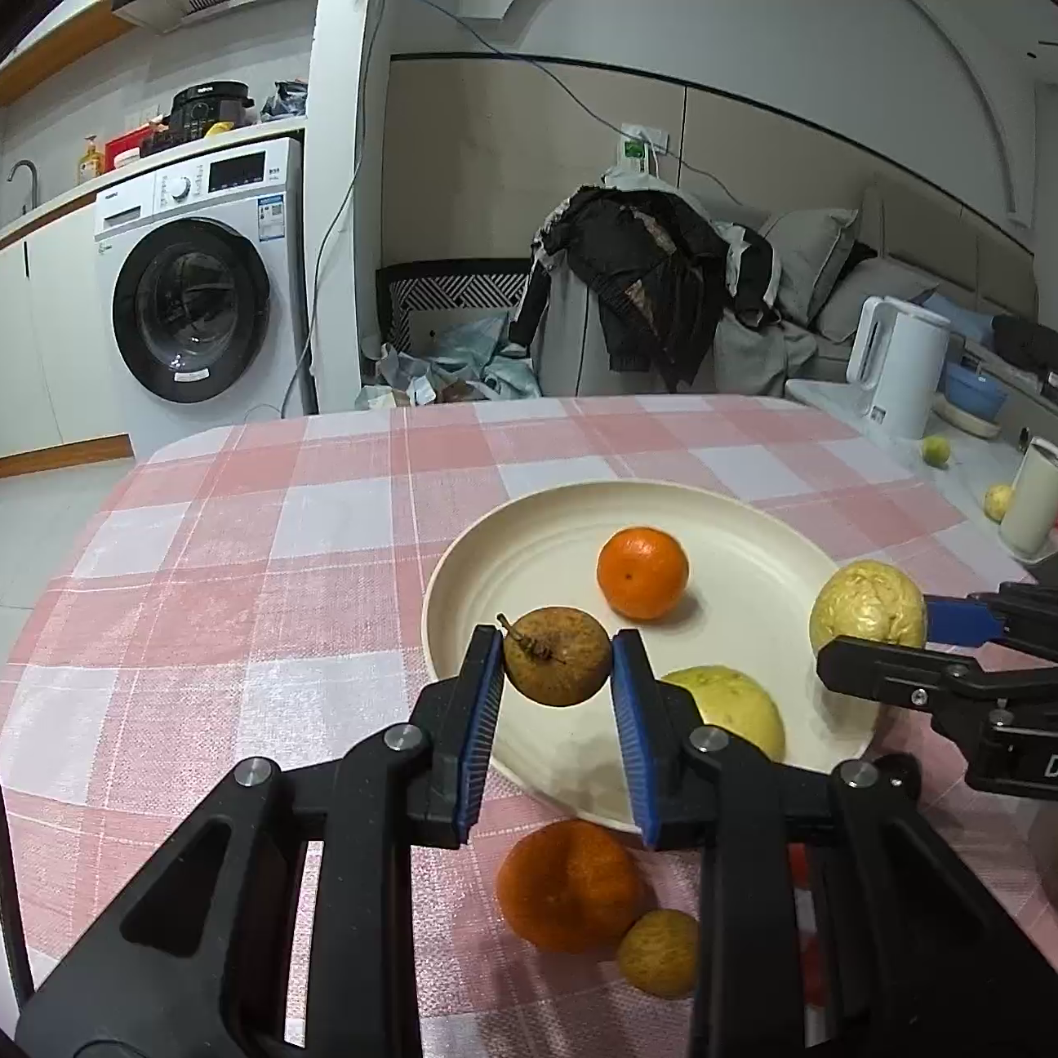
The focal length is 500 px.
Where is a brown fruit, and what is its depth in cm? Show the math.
Pixel: (558, 650)
Edge pixels: (550, 607), (566, 705)
Apparent size = sqrt((566 - 550)**2 + (705 - 607)**2) = 99 px
Physical size ~ 2.4 cm
Depth = focal length * physical size / apparent size = 500 * 2.4 / 99 = 12.1 cm
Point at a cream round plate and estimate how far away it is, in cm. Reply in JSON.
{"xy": [531, 554], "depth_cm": 25.3}
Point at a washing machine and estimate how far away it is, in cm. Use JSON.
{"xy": [200, 241], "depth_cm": 84.8}
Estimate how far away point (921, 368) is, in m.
0.67
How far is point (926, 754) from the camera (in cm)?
16.0
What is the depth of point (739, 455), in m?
0.39
